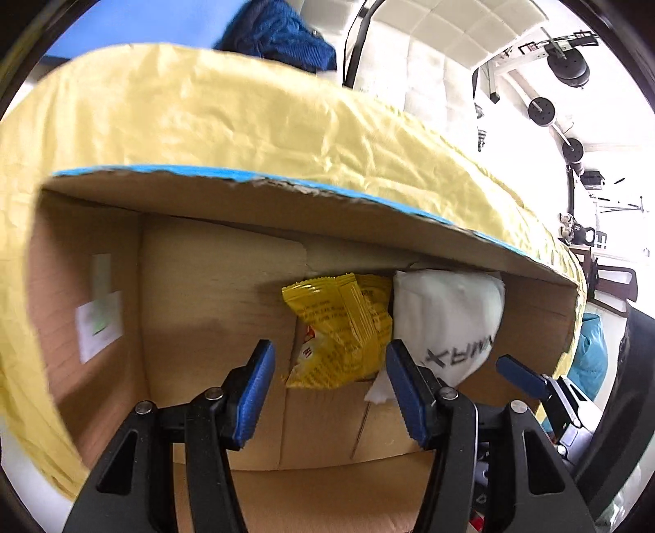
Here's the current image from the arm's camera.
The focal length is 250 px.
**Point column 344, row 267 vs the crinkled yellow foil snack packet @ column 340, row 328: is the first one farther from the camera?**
yes

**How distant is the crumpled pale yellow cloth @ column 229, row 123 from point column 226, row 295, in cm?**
12.0

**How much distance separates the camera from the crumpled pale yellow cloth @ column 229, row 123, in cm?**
13.9

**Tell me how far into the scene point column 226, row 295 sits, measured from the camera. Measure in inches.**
6.3

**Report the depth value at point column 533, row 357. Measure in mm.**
166

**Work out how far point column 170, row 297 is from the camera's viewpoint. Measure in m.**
0.147

